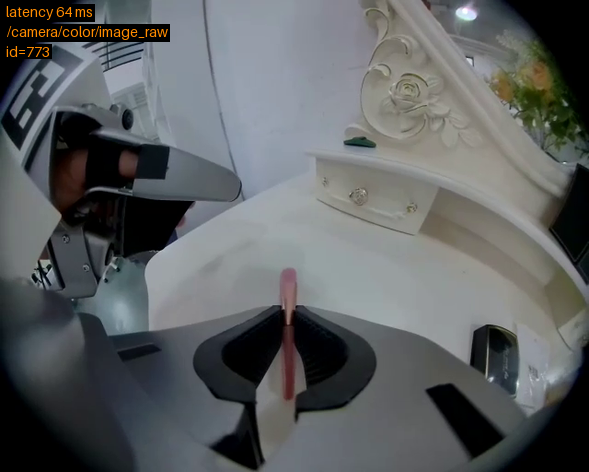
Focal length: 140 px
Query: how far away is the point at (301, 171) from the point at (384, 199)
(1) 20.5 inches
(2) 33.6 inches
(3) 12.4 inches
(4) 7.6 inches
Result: 3
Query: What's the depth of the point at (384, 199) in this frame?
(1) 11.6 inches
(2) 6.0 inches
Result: 2
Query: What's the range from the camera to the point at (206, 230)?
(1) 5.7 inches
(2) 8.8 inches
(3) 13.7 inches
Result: 2
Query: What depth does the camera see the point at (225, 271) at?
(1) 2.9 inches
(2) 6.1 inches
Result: 2
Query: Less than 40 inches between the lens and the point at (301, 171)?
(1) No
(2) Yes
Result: 2
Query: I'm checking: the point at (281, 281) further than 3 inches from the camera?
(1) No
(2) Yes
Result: 2
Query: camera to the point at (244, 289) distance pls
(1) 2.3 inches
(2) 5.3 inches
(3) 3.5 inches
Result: 2
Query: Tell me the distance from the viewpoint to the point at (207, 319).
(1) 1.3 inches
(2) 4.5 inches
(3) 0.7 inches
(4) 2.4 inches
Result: 2
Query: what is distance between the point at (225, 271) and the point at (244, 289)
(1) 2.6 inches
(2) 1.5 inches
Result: 2
